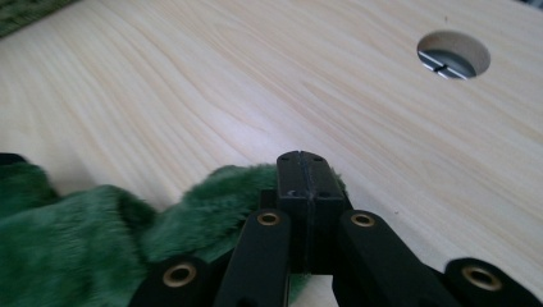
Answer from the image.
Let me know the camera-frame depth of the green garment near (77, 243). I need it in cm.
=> 9.9 cm.
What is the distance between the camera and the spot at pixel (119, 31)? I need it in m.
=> 0.240 m.
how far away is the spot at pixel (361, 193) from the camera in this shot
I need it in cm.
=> 15.7 cm.
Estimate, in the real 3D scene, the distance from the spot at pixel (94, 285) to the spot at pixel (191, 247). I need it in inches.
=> 1.3 in.
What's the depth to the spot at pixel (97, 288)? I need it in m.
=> 0.094 m.
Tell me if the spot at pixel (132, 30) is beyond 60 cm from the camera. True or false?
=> False.
